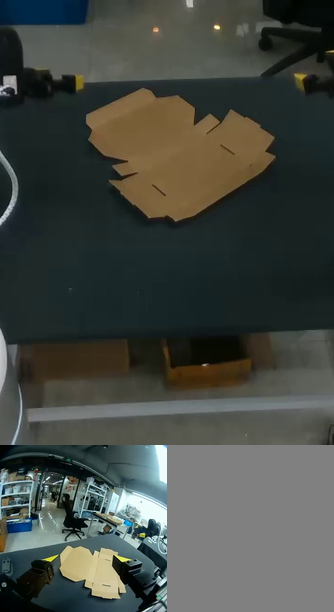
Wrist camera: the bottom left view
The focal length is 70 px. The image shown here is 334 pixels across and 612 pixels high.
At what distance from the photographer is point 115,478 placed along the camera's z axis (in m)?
3.21

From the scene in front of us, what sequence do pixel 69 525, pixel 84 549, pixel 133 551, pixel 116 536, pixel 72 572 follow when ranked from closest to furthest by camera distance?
pixel 72 572, pixel 84 549, pixel 133 551, pixel 116 536, pixel 69 525

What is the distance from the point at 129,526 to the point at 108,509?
2255mm

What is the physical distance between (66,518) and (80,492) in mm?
1804

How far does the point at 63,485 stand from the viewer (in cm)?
355.9

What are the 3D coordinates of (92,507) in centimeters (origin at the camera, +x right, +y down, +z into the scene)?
(39.8, -95.8, 321.9)

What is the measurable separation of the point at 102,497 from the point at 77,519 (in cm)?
240.8

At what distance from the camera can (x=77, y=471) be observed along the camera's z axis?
2730mm

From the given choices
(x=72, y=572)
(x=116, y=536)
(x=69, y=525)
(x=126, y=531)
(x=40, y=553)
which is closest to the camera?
(x=72, y=572)

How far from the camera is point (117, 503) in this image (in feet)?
13.37

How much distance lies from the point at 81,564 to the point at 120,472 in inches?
177.24

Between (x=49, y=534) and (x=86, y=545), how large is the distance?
1.56 meters

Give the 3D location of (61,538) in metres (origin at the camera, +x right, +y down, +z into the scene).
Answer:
(-0.566, 0.242, 1.806)

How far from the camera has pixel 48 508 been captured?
4.10 metres

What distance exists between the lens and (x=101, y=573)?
33.3cm

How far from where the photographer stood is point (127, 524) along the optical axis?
1826 millimetres

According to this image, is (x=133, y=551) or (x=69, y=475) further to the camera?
(x=69, y=475)

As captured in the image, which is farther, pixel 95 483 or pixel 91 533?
pixel 95 483

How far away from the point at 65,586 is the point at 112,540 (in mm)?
641

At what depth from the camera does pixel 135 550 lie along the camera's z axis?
63.2 centimetres

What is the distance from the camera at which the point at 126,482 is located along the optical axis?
3393 millimetres

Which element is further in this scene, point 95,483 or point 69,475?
point 69,475

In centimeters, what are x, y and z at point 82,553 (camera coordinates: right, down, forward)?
(-0.4, 16.0, 45.9)
